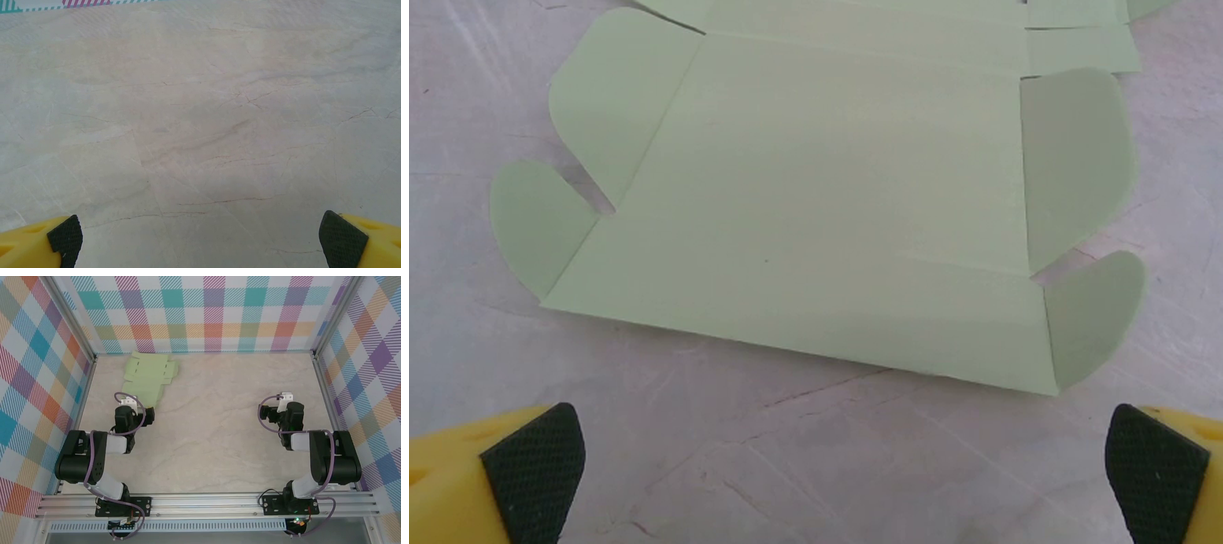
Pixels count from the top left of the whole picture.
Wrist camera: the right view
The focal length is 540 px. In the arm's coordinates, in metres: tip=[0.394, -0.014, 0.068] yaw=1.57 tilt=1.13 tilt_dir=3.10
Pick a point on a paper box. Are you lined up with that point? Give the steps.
Paper box: at (848, 176)
Going straight down, the gripper lands at: (830, 503)
Offset right in the picture: about 0.006 m
Offset up in the picture: about 0.107 m
Picture right, in the arm's axes = (cos(yaw), sin(yaw)) = (cos(1.57), sin(1.57)) = (0.001, 1.000)
Picture up, in the arm's axes = (-sin(yaw), cos(yaw)) = (-1.000, 0.001)
Move = offset right * picture right + offset up * picture up = 0.006 * (0.001, 1.000) + 0.107 * (-1.000, 0.001) = (-0.107, 0.006) m
Goal = tip + move = (0.394, -0.014) + (-0.107, 0.006) = (0.287, -0.008) m
Distance to move = sqrt((-0.107)^2 + 0.006^2) = 0.107 m
Lined up (within 0.02 m)? 0.107 >= 0.02, so no
